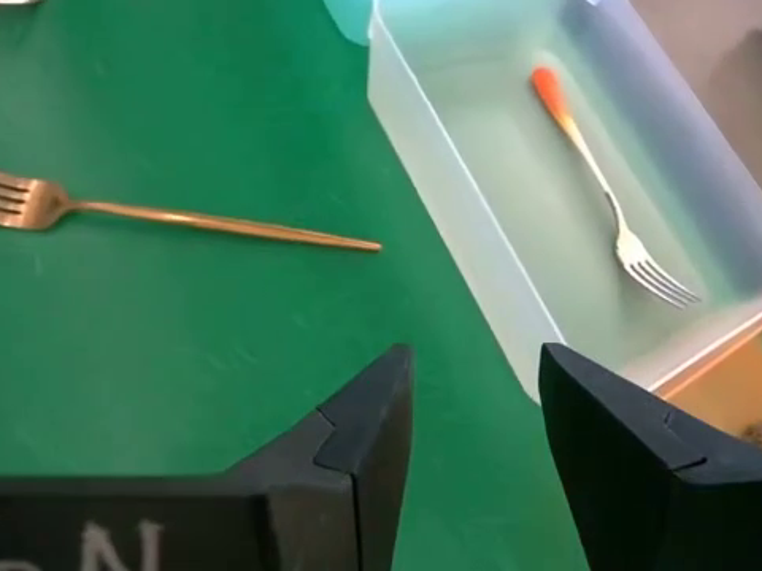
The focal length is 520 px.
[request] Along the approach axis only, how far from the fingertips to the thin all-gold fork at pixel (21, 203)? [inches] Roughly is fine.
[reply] 6 inches
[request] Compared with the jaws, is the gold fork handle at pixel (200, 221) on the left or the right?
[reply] left
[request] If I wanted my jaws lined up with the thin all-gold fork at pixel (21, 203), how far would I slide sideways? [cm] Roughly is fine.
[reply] left: 21 centimeters
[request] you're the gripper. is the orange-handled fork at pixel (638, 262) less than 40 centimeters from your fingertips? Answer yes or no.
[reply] yes
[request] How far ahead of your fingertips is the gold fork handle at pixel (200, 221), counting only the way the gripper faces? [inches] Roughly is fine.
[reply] 7 inches
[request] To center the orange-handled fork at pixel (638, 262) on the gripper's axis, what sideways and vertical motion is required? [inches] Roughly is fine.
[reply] right: 5 inches and down: 2 inches
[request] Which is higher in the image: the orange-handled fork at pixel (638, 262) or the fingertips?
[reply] the orange-handled fork at pixel (638, 262)
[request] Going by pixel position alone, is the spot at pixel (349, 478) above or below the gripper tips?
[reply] below
